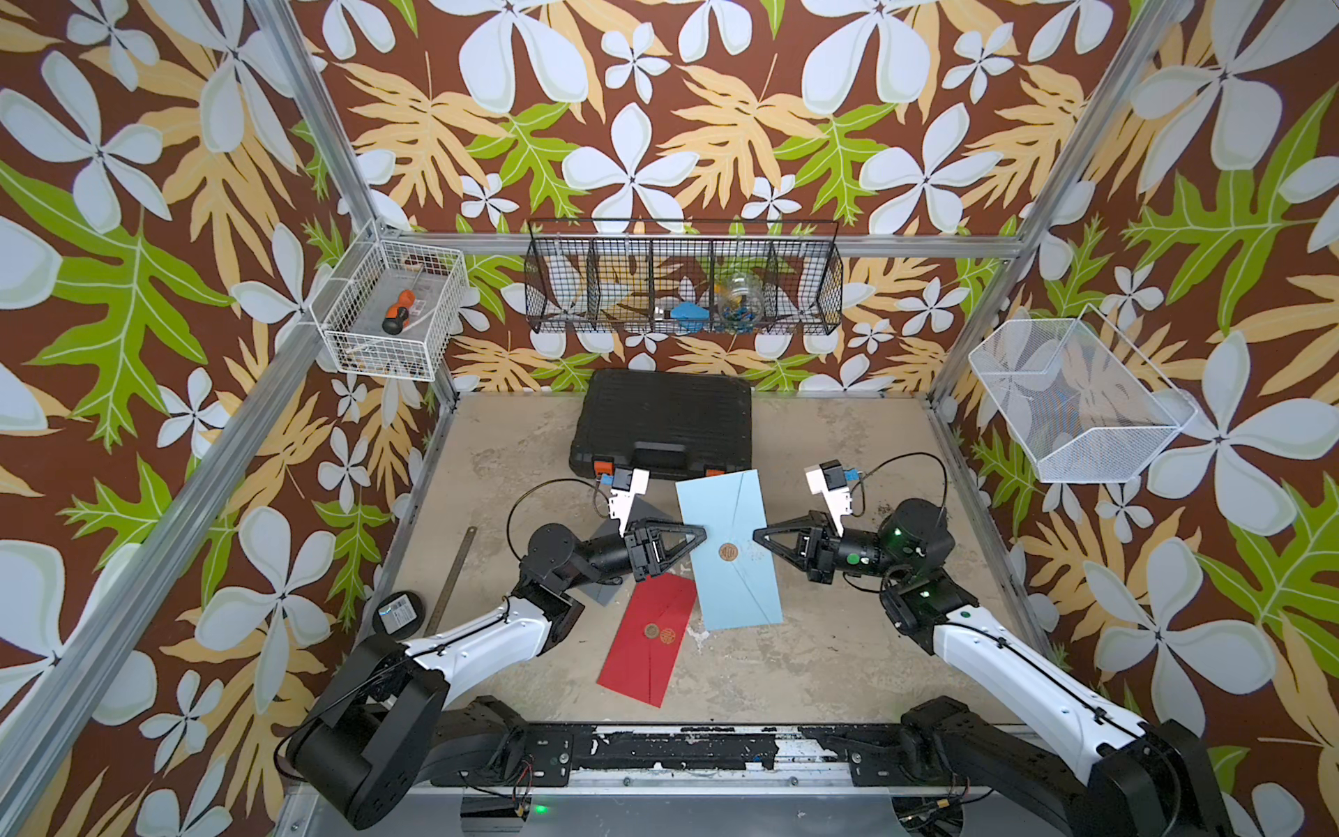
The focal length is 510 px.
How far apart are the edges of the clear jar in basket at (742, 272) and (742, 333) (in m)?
0.114
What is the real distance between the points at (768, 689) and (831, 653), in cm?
12.6
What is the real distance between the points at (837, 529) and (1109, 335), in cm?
54.5
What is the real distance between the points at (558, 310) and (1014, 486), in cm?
98.9
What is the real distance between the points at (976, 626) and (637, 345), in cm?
84.2
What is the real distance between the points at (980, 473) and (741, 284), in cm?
67.8
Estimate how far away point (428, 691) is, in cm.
43.2
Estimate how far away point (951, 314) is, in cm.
109.8
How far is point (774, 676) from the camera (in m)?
0.840
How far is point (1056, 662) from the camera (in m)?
0.895
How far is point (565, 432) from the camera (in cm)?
116.6
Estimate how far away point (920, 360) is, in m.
1.197
